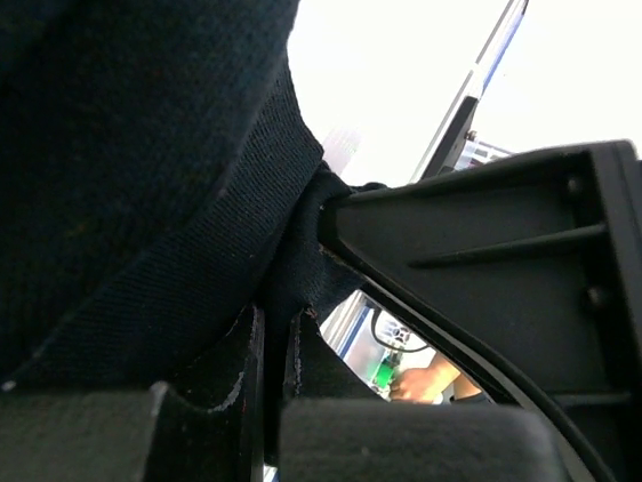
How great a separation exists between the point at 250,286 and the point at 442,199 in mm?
63

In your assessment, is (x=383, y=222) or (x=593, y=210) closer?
(x=593, y=210)

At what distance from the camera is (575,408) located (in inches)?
4.20

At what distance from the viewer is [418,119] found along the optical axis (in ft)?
0.911

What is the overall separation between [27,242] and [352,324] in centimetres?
29.9

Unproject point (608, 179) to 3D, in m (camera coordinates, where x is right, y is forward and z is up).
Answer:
(0.068, 0.109, 0.014)

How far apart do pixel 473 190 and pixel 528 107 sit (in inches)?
22.19

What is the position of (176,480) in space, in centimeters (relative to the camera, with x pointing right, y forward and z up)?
(-1.4, 4.1, -2.3)

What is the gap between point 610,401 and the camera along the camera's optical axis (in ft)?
0.337

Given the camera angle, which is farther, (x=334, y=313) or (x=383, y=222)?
(x=334, y=313)

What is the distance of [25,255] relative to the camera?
0.068m

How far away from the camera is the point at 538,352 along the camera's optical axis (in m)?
0.116

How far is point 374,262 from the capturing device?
134 mm

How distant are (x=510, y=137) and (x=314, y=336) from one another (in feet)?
2.152

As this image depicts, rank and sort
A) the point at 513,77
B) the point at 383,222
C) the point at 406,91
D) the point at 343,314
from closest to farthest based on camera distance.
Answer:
the point at 383,222, the point at 406,91, the point at 343,314, the point at 513,77

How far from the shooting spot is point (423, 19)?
0.664ft

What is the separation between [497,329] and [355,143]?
98mm

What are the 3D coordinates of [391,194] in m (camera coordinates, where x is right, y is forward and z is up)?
(0.021, 0.137, 0.014)

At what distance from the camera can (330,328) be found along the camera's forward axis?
29.0cm

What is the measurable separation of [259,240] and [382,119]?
105 millimetres

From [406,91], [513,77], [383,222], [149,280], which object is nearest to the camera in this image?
[149,280]

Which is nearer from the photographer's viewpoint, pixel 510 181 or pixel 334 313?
pixel 510 181

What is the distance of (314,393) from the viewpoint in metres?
0.075
